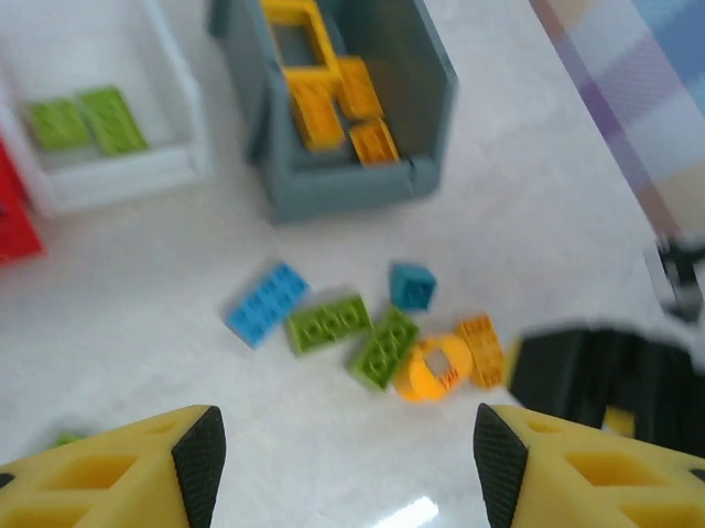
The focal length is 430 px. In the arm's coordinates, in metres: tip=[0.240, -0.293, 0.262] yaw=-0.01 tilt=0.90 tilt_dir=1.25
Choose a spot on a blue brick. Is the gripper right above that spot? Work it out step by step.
Blue brick: pixel (267, 301)
Where the gripper would land: (223, 438)
Gap right in the image ≈ 0.020 m
Gap up in the image ≈ 0.096 m
Image right, in the arm's axes = (cos(yaw), sin(yaw)) = (cos(-0.01), sin(-0.01)) = (1.000, -0.010)
Image up, in the arm's axes = (-sin(yaw), cos(yaw)) = (0.010, 1.000)
Move = gap right · image right + gap up · image up = 0.020 · (1.000, -0.010) + 0.096 · (0.010, 1.000) = (0.021, 0.096) m
New position = tip + move = (0.240, -0.293) + (0.021, 0.096) = (0.261, -0.197) m
Length of the move = √(0.021² + 0.096²) = 0.098 m
Lined up (within 0.02 m)? 0.098 ≥ 0.02, so no
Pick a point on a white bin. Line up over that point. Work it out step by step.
White bin: pixel (187, 143)
Where the gripper would land: (223, 438)
Gap right in the image ≈ -0.052 m
Gap up in the image ≈ 0.203 m
Image right, in the arm's axes = (cos(yaw), sin(yaw)) = (cos(-0.01), sin(-0.01)) = (1.000, -0.010)
Image up, in the arm's axes = (-sin(yaw), cos(yaw)) = (0.010, 1.000)
Move = gap right · image right + gap up · image up = -0.052 · (1.000, -0.010) + 0.203 · (0.010, 1.000) = (-0.050, 0.204) m
New position = tip + move = (0.240, -0.293) + (-0.050, 0.204) = (0.190, -0.089) m
Length of the move = √((-0.050)² + 0.204²) = 0.210 m
Lined up already (within 0.02 m)? 0.210 ≥ 0.02, so no
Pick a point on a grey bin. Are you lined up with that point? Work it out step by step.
Grey bin: pixel (424, 121)
Where the gripper would land: (223, 438)
Gap right in the image ≈ 0.132 m
Gap up in the image ≈ 0.250 m
Image right, in the arm's axes = (cos(yaw), sin(yaw)) = (cos(-0.01), sin(-0.01)) = (1.000, -0.010)
Image up, in the arm's axes = (-sin(yaw), cos(yaw)) = (0.010, 1.000)
Move = gap right · image right + gap up · image up = 0.132 · (1.000, -0.010) + 0.250 · (0.010, 1.000) = (0.135, 0.249) m
New position = tip + move = (0.240, -0.293) + (0.135, 0.249) = (0.375, -0.044) m
Length of the move = √(0.135² + 0.249²) = 0.283 m
Lined up (within 0.02 m)? 0.283 ≥ 0.02, so no
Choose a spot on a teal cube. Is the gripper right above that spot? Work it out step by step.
Teal cube: pixel (413, 285)
Where the gripper would land: (223, 438)
Gap right in the image ≈ 0.144 m
Gap up in the image ≈ 0.122 m
Image right, in the arm's axes = (cos(yaw), sin(yaw)) = (cos(-0.01), sin(-0.01)) = (1.000, -0.010)
Image up, in the arm's axes = (-sin(yaw), cos(yaw)) = (0.010, 1.000)
Move = gap right · image right + gap up · image up = 0.144 · (1.000, -0.010) + 0.122 · (0.010, 1.000) = (0.145, 0.121) m
New position = tip + move = (0.240, -0.293) + (0.145, 0.121) = (0.385, -0.172) m
Length of the move = √(0.145² + 0.121²) = 0.189 m
Lined up (within 0.02 m)? 0.189 ≥ 0.02, so no
